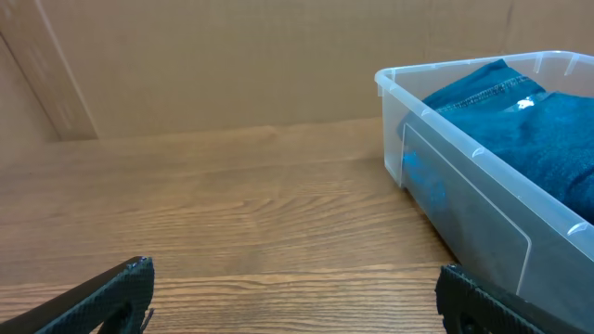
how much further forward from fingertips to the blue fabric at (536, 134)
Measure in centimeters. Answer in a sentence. Along the tool axis, the blue fabric at (536, 134) sits beyond the tool tip by 19.6 cm.
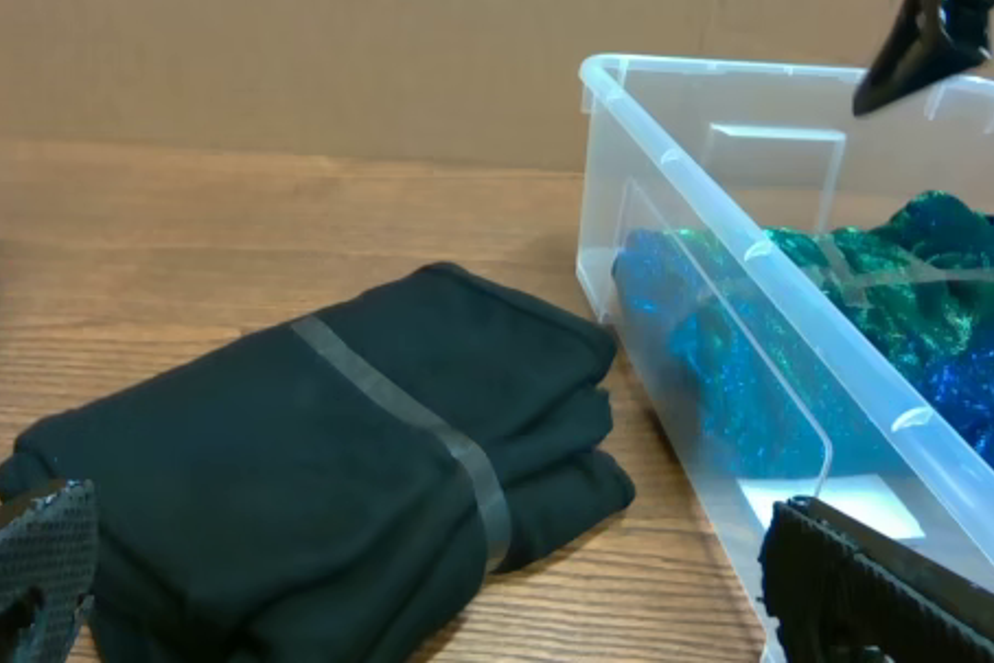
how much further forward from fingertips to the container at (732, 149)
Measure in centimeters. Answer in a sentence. Along the tool axis, the container at (732, 149) sits beyond the tool tip by 36.9 cm.
